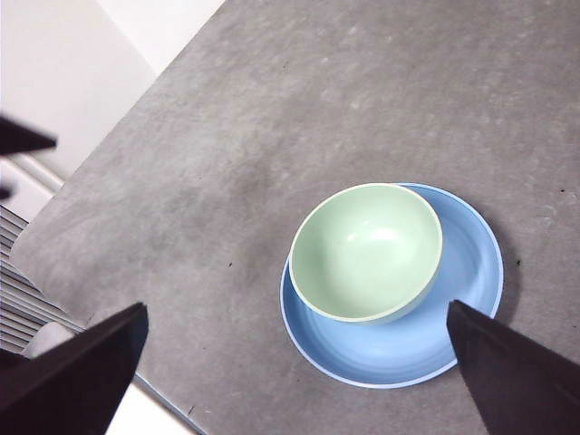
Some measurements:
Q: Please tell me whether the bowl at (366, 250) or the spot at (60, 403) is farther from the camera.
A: bowl at (366, 250)
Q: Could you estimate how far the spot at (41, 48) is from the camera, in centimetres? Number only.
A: 116.7
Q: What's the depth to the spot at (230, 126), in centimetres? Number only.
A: 64.8
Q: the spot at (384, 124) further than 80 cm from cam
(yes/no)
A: no
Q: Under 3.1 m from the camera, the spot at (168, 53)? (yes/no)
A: yes
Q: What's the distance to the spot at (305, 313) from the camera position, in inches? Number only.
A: 15.5
